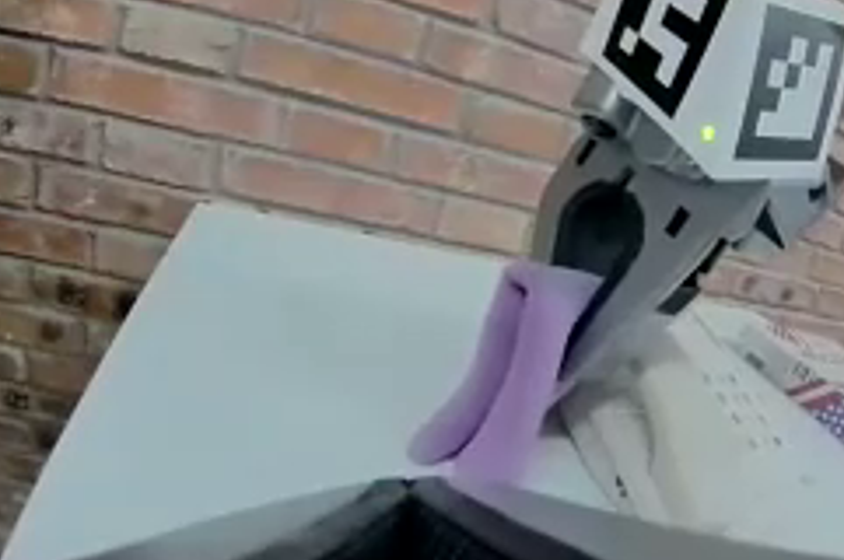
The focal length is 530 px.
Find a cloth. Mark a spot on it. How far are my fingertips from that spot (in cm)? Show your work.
Where the fingertips would meet: pixel (435, 467), depth ≈ 11.0 cm
Cloth: pixel (509, 376), depth ≈ 23.3 cm
Ahead = object depth - fingertip depth = 23.3 - 11.0 = 12.3 cm
Right of the fingertips ≈ 4.2 cm
Down from the fingertips ≈ 1.6 cm
Total distance = √(ahead² + right² + down²) = √(12.3² + 4.2² + 1.6²) = 13.1 cm
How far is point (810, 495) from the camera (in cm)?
25.4
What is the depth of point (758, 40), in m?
0.141
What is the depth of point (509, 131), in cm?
57.9
